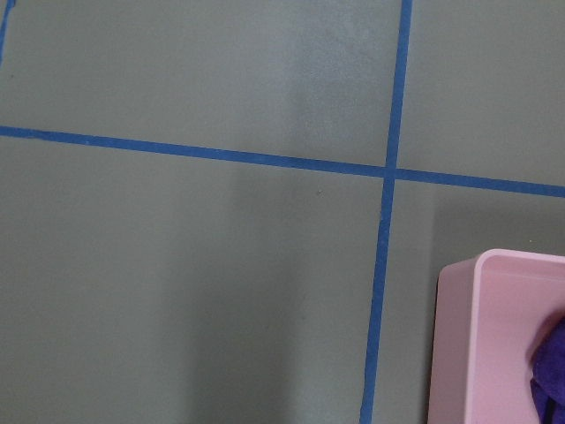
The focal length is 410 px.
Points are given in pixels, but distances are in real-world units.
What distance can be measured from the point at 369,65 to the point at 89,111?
27.6cm

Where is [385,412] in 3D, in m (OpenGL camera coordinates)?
(0.087, -0.173, -0.350)

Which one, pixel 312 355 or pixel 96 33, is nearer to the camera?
pixel 312 355

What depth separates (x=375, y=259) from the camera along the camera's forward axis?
36.7 cm

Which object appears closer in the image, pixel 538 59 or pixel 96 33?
pixel 538 59

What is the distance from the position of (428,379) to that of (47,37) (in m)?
0.492

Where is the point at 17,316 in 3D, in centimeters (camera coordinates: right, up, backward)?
(-24.8, -9.9, -37.9)

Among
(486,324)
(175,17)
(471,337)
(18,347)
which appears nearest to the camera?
(471,337)

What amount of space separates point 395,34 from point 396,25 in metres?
0.010

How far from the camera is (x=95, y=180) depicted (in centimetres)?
39.2

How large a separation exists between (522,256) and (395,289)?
4.82 inches

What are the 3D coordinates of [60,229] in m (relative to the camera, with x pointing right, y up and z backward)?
(-0.212, -0.018, -0.387)

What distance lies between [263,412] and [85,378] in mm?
164

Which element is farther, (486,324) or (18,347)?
(18,347)

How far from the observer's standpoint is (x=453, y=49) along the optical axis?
388mm

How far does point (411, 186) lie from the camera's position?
374 millimetres

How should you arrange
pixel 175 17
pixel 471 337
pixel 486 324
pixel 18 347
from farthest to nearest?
pixel 175 17 > pixel 18 347 > pixel 486 324 > pixel 471 337

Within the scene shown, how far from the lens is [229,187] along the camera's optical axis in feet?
1.258

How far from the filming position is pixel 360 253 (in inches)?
14.50

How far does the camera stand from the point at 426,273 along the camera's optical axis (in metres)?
0.363

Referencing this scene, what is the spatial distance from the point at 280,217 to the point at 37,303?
0.787 feet

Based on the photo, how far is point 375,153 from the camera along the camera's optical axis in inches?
14.95

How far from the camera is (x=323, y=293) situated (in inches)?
14.40
